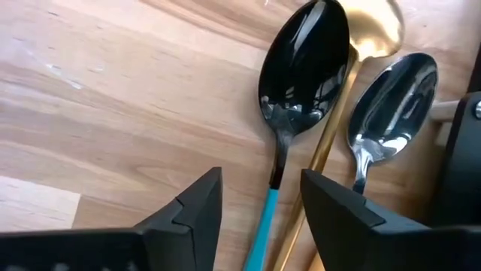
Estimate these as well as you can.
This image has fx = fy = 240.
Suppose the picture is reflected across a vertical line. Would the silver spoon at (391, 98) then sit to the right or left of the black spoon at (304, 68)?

left

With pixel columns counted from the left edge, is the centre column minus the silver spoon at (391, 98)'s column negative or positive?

negative

